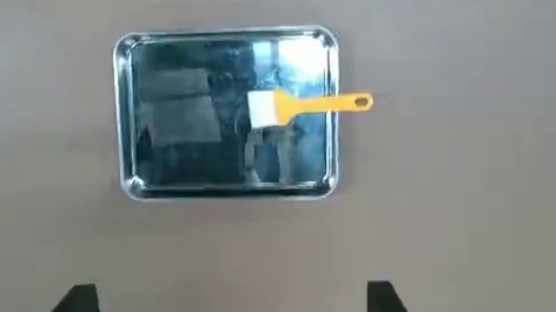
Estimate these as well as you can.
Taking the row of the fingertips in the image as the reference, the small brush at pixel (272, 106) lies above it.
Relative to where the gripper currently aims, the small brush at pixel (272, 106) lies 2.0 cm right and 3.1 cm up.
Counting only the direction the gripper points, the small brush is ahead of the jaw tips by 40.5 cm.
